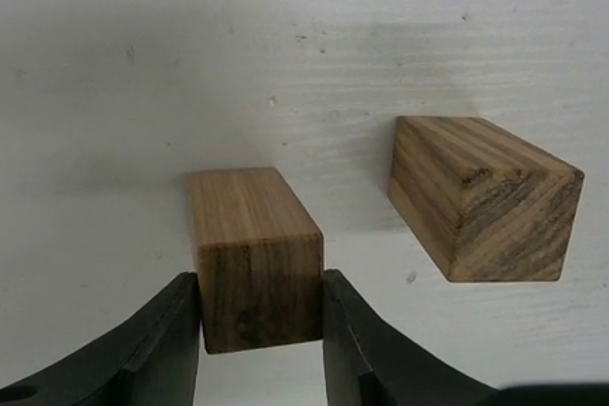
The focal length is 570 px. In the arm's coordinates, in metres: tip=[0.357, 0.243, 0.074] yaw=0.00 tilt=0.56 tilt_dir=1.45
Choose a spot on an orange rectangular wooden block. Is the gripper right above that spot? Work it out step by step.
Orange rectangular wooden block: at (258, 238)
Going straight down, the gripper lands at: (261, 283)
Gap right in the image ≈ -0.001 m
Gap up in the image ≈ 0.018 m
Image right, in the arm's axes = (cos(yaw), sin(yaw)) = (cos(0.00), sin(0.00)) = (1.000, 0.000)
Image up, in the arm's axes = (-sin(yaw), cos(yaw)) = (0.000, 1.000)
Move = gap right × image right + gap up × image up = -0.001 × (1.000, 0.000) + 0.018 × (0.000, 1.000) = (-0.001, 0.018) m
Goal = tip + move = (0.357, 0.243) + (-0.001, 0.018) = (0.356, 0.261) m
Distance to move = √((-0.001)² + 0.018²) = 0.018 m
Lined up (within 0.02 m)? 0.018 < 0.02, so yes
